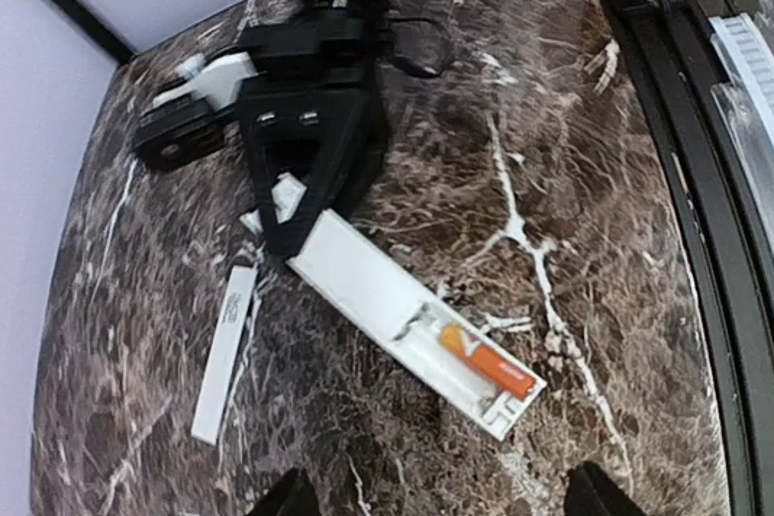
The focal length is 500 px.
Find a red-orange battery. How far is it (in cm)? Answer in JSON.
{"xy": [454, 336], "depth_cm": 19.3}
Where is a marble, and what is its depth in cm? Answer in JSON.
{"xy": [519, 196], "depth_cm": 35.3}
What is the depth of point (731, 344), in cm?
26.8
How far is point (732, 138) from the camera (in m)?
0.312
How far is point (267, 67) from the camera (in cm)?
21.4
